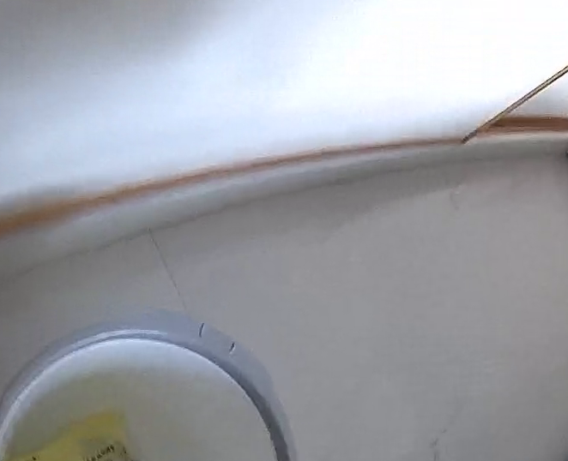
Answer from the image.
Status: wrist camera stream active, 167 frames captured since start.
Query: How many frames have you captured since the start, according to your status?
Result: I have captured 167 frames since the start.
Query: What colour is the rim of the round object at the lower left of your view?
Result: The rim of the round object is grey.
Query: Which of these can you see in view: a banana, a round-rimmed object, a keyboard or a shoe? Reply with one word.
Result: Round-rimmed
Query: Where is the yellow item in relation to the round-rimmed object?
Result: Inside its rim
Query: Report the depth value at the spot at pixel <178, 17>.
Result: approximately 27.6 cm
